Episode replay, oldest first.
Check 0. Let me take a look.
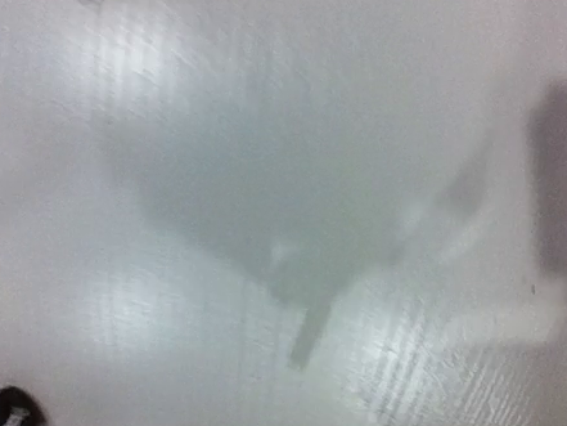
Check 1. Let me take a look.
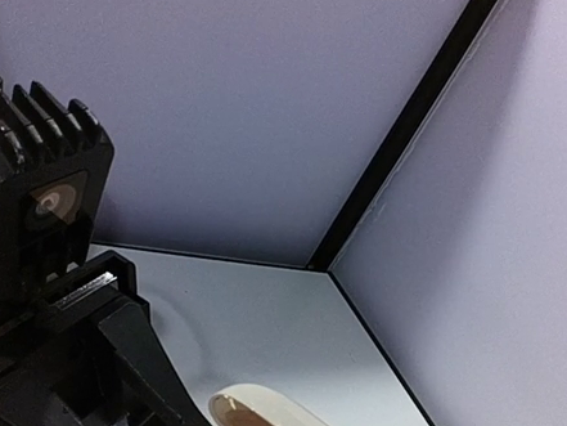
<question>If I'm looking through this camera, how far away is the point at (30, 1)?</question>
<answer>428 millimetres</answer>
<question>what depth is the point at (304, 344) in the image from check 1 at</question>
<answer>624 millimetres</answer>
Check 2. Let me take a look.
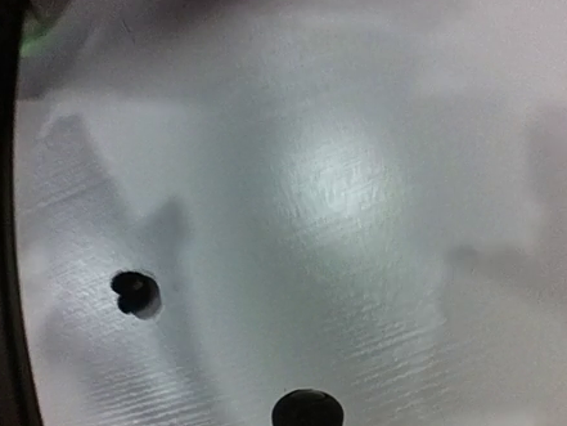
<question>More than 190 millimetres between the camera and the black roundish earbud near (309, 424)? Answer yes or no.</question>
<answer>no</answer>
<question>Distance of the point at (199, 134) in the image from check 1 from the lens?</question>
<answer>639 millimetres</answer>
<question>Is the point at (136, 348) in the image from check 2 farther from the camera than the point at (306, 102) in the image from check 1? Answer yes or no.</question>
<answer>no</answer>
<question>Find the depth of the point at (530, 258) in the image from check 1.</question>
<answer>539 millimetres</answer>
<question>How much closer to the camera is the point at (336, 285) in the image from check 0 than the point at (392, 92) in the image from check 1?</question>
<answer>609 millimetres</answer>
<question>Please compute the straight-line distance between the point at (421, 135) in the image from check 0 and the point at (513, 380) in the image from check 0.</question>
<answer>83 millimetres</answer>
